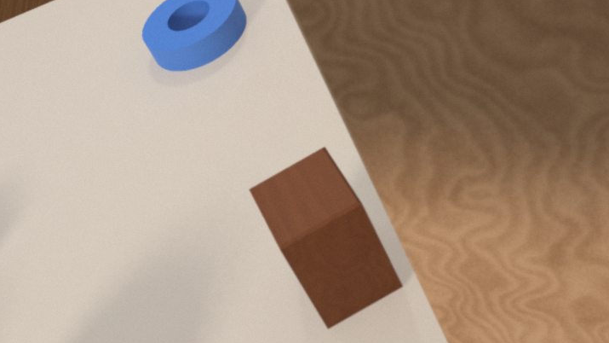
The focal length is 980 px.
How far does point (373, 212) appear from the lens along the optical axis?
50.9 cm

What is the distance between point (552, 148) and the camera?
0.266 meters

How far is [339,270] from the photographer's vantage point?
446 mm

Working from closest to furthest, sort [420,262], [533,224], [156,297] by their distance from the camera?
1. [533,224]
2. [420,262]
3. [156,297]

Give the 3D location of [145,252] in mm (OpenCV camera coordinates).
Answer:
(-90, 46, 552)

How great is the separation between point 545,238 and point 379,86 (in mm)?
73

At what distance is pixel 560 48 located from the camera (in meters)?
0.239

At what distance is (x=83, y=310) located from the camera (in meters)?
0.538

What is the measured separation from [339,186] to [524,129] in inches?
7.07

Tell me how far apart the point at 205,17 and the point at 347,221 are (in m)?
0.277

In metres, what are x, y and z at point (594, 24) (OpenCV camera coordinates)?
(0.068, -0.034, 0.230)

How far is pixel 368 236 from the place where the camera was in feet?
1.444

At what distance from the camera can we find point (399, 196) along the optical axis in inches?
11.97

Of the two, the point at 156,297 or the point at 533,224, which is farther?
the point at 156,297

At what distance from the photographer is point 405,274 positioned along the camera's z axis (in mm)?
474

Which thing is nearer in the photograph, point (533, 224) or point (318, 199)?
point (533, 224)

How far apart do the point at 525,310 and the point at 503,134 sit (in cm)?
8.6
